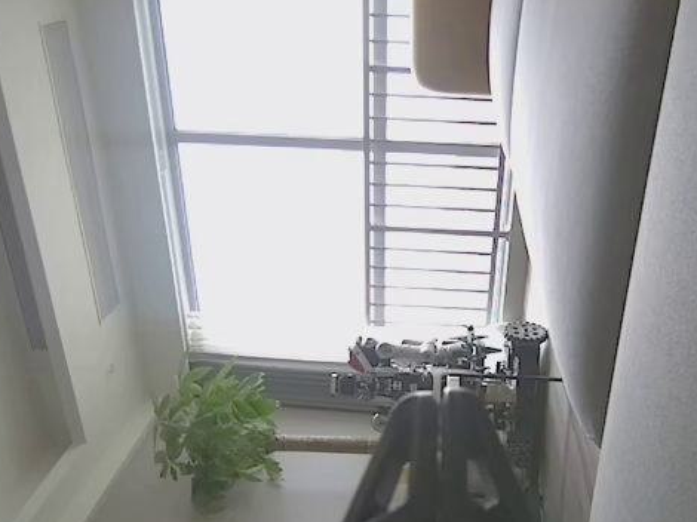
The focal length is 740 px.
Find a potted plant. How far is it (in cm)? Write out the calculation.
Pixel: (214, 435)
Endpoints: (236, 373), (276, 481)
Size in pixels = √((276 − 236)² + (481 − 373)²) = 115 px
Real size ≈ 55.4 cm
Distance from the camera = focal length × real size ÷ size in pixels = 740 × 55.4 ÷ 115 = 356.5 cm
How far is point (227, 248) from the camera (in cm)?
403.0
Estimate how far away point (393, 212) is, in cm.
399.8
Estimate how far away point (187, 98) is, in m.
3.658
